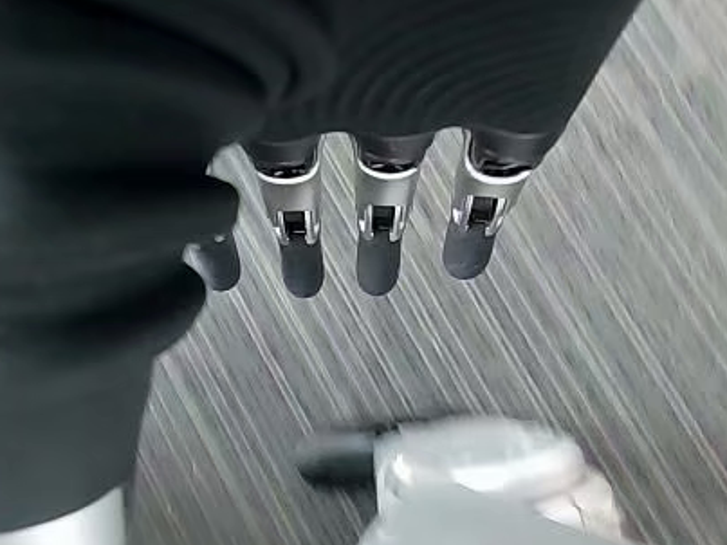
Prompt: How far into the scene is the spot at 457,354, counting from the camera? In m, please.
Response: Its depth is about 0.58 metres.

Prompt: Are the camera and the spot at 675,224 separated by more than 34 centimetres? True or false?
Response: true

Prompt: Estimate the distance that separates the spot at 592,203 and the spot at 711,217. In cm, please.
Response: Estimated: 11 centimetres.

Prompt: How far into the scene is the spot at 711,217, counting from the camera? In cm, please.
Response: Approximately 60 centimetres.

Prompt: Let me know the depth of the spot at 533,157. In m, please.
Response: Its depth is about 0.14 metres.

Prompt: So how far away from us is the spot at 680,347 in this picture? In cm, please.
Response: Somewhere near 57 centimetres.

